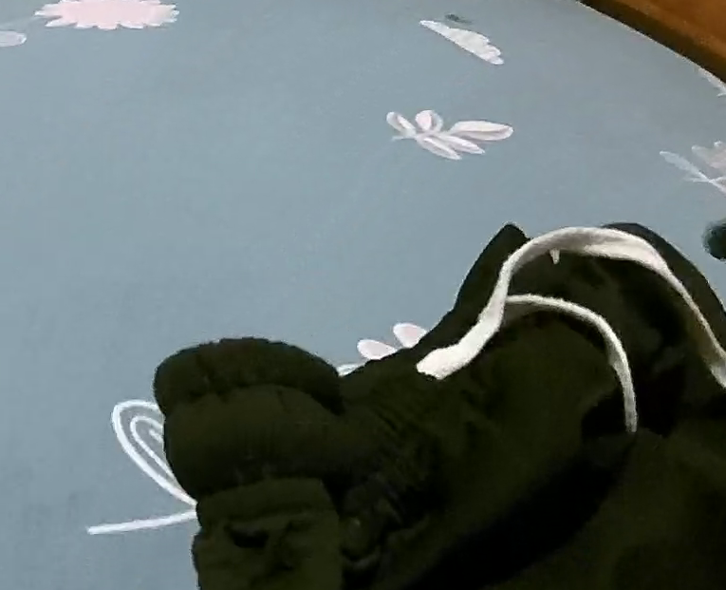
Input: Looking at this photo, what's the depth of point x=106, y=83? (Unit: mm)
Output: Looks like 542 millimetres.
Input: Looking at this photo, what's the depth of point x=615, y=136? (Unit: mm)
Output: Looks like 674 millimetres.
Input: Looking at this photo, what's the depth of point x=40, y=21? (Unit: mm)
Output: Looks like 658 millimetres.
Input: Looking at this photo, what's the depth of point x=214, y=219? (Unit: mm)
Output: Looks like 406 millimetres.
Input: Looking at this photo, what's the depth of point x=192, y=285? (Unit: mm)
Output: Looks like 356 millimetres.
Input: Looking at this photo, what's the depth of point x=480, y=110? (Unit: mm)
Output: Looks like 628 millimetres.
